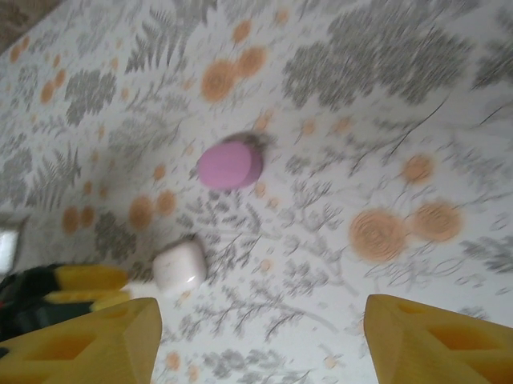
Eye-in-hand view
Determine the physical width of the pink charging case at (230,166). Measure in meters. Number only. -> 0.041
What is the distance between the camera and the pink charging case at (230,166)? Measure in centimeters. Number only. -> 27.5
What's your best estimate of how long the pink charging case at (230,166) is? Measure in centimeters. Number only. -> 6.1
